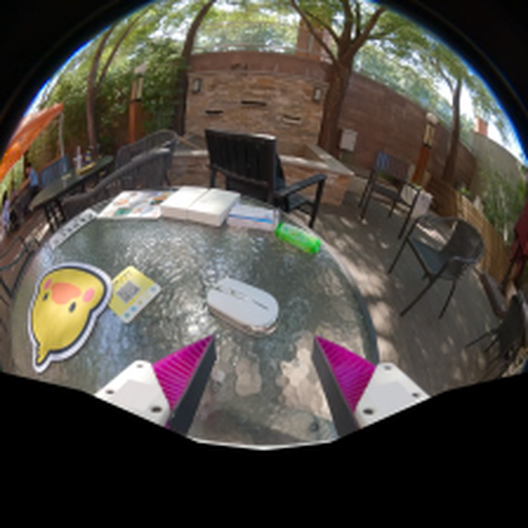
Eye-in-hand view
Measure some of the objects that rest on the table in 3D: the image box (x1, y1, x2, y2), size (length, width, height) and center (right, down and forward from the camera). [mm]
white oval case: [207, 278, 278, 335], [94, 56, 20], [-26, 58, 264] mm

